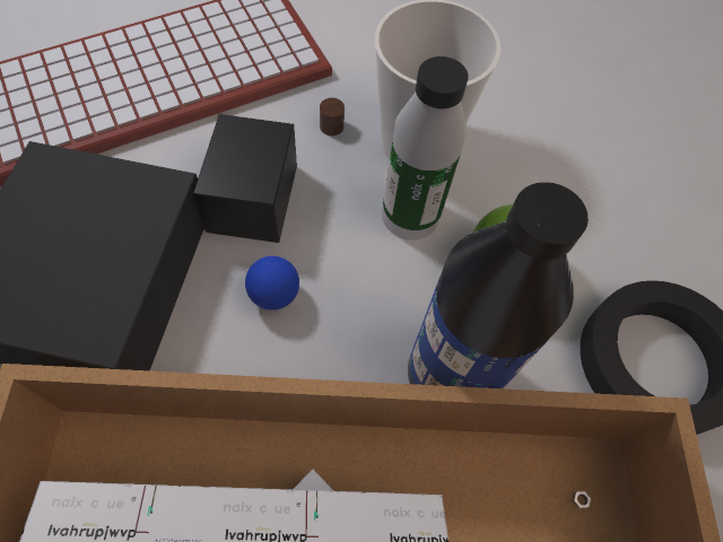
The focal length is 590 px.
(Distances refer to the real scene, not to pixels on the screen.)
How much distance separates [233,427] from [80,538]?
0.124 meters

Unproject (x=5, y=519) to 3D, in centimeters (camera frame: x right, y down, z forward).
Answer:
(-20.4, 14.2, 33.3)

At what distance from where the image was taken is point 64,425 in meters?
0.393

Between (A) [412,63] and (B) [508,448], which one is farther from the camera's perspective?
(A) [412,63]

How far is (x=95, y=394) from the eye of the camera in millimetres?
357

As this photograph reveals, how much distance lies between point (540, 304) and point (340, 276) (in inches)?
8.42

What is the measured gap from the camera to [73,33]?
567 mm

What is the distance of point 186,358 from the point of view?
16.64 inches

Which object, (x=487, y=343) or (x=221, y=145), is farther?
(x=221, y=145)

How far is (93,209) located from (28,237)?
0.149 ft

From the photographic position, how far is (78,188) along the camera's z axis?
16.42 inches

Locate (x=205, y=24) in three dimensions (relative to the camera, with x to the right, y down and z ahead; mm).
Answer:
(-148, -234, 557)

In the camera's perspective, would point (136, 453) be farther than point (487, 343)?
Yes

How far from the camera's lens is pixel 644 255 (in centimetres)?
48.3

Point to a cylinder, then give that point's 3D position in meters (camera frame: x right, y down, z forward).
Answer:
[331,116], at (-0.026, -0.131, 0.502)

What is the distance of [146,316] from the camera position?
390 mm

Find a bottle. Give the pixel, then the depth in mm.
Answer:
(501, 294), 269 mm

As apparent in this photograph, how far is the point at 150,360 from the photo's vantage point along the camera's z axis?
0.414 m

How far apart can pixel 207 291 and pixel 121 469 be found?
0.137m
